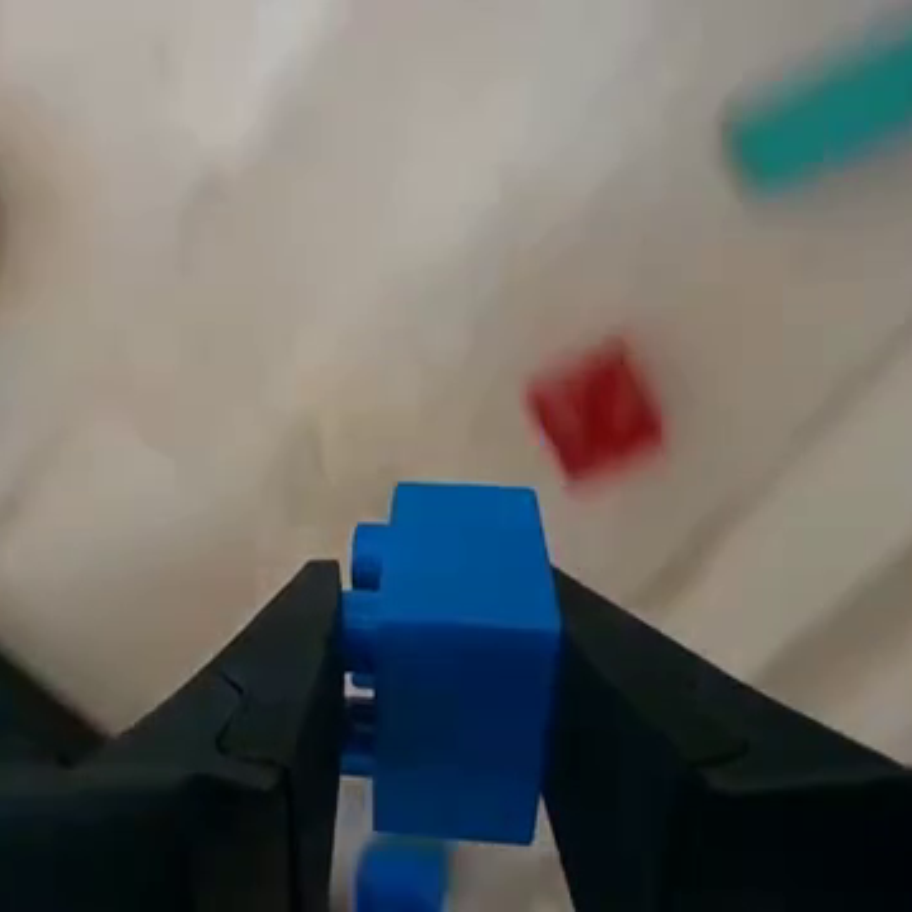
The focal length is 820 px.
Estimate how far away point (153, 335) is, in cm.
28.7
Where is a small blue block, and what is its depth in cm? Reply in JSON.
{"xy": [452, 652], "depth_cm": 8.4}
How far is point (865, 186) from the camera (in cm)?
22.3
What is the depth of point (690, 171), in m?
0.232
